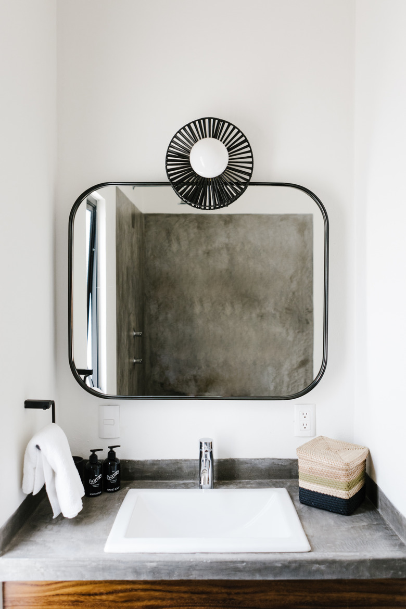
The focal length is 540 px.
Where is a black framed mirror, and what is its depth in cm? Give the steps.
Location: (198, 293)
Opposite edges: (70, 292), (327, 295)
Size in pixels = sqrt((327 - 70)^2 + (295 - 292)^2) = 257 px
Physical size ≈ 86.2 cm
Depth = focal length * physical size / size in pixels = 540 * 86.2 / 257 = 181.1 cm
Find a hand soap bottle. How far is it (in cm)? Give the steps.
Location: (93, 475)
Opposite edges: (92, 496), (94, 448)
Size in pixels = sqrt((94 - 92)^2 + (496 - 448)^2) = 48 px
Physical size ≈ 15.4 cm
Depth = focal length * physical size / size in pixels = 540 * 15.4 / 48 = 173.2 cm
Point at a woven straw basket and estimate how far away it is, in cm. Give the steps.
Location: (331, 474)
Opposite edges: (317, 437), (347, 515)
Size in pixels = sqrt((347 - 317)^2 + (515 - 437)^2) = 84 px
Physical size ≈ 25.0 cm
Depth = focal length * physical size / size in pixels = 540 * 25.0 / 84 = 160.7 cm
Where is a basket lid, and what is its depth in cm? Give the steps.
Location: (333, 452)
Opposite edges: (297, 448), (367, 455)
Size in pixels = sqrt((367 - 297)^2 + (455 - 448)^2) = 70 px
Physical size ≈ 21.7 cm
Depth = focal length * physical size / size in pixels = 540 * 21.7 / 70 = 167.4 cm
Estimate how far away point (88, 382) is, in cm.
183.3
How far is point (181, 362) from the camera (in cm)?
181.9
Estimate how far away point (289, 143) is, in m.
1.839
